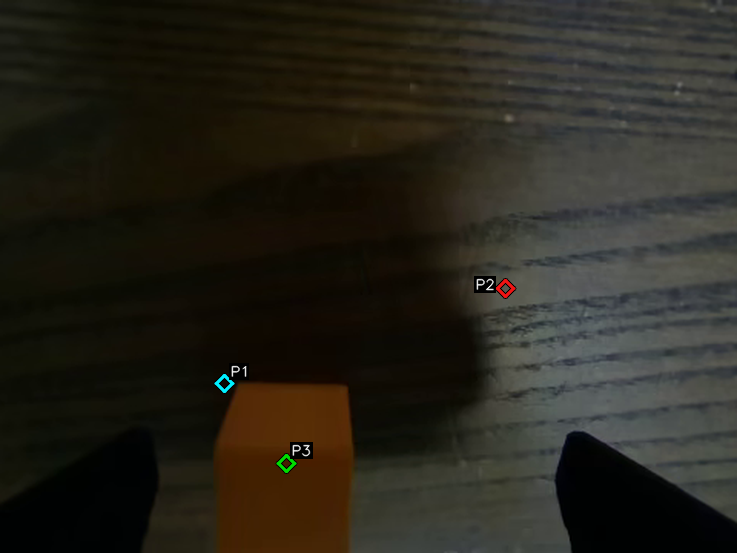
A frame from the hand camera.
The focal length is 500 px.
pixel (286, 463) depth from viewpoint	3.2 inches
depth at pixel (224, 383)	4.5 inches
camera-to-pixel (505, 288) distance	4.5 inches
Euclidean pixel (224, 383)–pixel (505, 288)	2.7 inches
